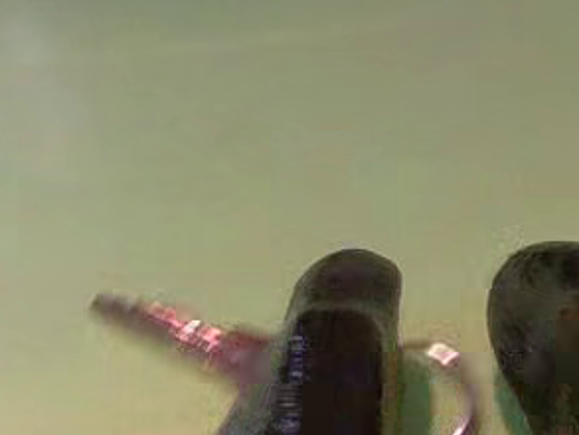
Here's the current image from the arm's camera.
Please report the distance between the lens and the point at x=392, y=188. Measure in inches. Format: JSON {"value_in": 6}
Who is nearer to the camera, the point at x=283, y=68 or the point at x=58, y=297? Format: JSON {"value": "point at x=58, y=297"}
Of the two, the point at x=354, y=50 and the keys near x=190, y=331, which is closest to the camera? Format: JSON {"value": "keys near x=190, y=331"}
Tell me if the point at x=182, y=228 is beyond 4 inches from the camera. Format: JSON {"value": true}
